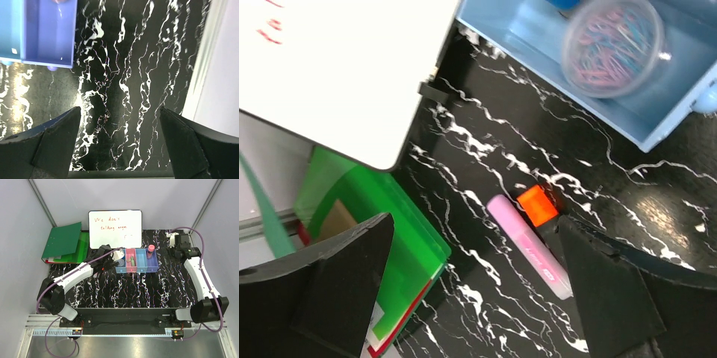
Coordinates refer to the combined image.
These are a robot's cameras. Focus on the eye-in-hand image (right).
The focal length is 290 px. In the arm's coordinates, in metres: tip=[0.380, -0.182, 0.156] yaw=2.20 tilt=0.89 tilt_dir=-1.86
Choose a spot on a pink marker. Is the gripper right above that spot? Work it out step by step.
Pink marker: pixel (527, 242)
Going straight down, the gripper lands at: (572, 179)
Error right in the picture ≈ -0.033 m
Error up in the picture ≈ -0.065 m
Picture right, in the arm's axes = (cos(yaw), sin(yaw)) = (cos(2.20), sin(2.20)) = (-0.589, 0.808)
Picture up, in the arm's axes = (-sin(yaw), cos(yaw)) = (-0.808, -0.589)
Move = error right · picture right + error up · picture up = -0.033 · (-0.589, 0.808) + (-0.065) · (-0.808, -0.589) = (0.072, 0.012) m
New position = tip + move = (0.380, -0.182) + (0.072, 0.012) = (0.452, -0.170) m
Length of the move = √(0.072² + 0.012²) = 0.073 m
Lined up (within 0.02 m)? 0.073 ≥ 0.02, so no
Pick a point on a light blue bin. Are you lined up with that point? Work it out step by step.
Light blue bin: pixel (538, 36)
Going straight down, the gripper lands at: (572, 179)
Error right in the picture ≈ -0.036 m
Error up in the picture ≈ 0.124 m
Picture right, in the arm's axes = (cos(yaw), sin(yaw)) = (cos(2.20), sin(2.20)) = (-0.589, 0.808)
Picture up, in the arm's axes = (-sin(yaw), cos(yaw)) = (-0.808, -0.589)
Move = error right · picture right + error up · picture up = -0.036 · (-0.589, 0.808) + 0.124 · (-0.808, -0.589) = (-0.079, -0.102) m
New position = tip + move = (0.380, -0.182) + (-0.079, -0.102) = (0.301, -0.284) m
Length of the move = √((-0.079)² + (-0.102)²) = 0.129 m
Lined up (within 0.02 m)? 0.129 ≥ 0.02, so no
